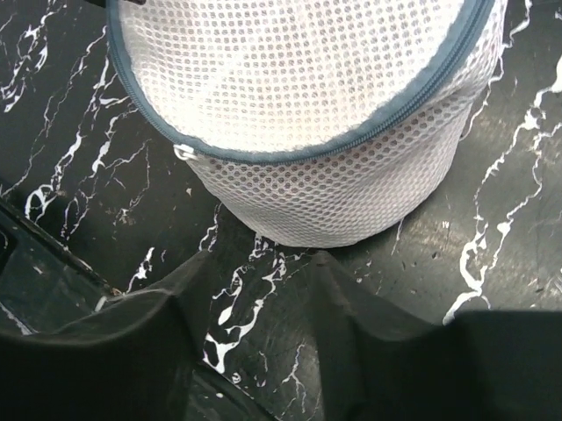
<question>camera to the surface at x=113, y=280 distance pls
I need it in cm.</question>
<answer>30.2cm from the camera.</answer>
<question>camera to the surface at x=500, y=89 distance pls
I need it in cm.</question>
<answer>24.5cm from the camera.</answer>
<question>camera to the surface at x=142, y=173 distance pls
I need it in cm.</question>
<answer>31.5cm from the camera.</answer>
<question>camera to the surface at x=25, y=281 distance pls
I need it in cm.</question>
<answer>33.3cm from the camera.</answer>
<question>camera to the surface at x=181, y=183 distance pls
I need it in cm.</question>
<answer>30.1cm from the camera.</answer>
